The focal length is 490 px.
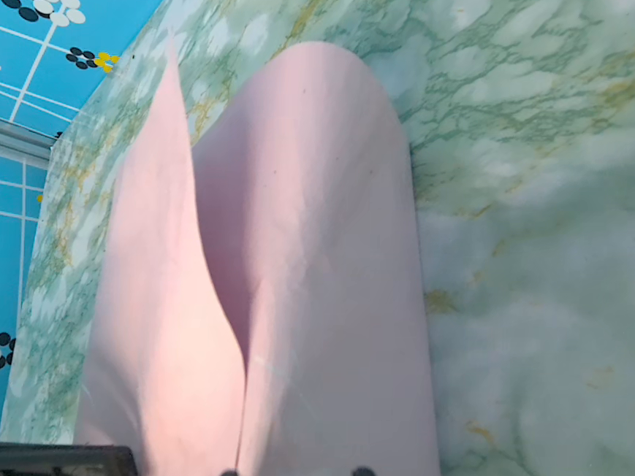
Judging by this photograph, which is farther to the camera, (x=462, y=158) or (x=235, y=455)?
(x=462, y=158)

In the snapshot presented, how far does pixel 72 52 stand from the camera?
1.941 feet

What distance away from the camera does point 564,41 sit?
0.533 feet

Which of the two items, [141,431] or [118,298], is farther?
[118,298]

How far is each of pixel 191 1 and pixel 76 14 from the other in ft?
0.706

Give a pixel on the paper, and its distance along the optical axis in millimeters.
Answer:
[310, 245], 127 millimeters

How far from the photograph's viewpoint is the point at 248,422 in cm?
11.1

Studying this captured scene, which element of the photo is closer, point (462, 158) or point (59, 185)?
point (462, 158)

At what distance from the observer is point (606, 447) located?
5.24 inches

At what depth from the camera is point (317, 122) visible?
0.138 m

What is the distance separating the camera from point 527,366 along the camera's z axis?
0.497ft

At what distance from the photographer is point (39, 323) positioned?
0.548m

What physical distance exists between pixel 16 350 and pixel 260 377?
24.20 inches

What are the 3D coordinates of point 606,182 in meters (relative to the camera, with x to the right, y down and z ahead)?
(0.083, -0.015, 0.145)

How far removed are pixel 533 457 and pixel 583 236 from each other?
0.061 metres

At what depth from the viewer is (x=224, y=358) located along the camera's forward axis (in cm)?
12.3

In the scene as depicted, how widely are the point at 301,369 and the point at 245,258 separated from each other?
3.0 cm

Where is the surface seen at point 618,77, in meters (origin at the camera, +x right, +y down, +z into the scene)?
(0.089, -0.045, 0.148)
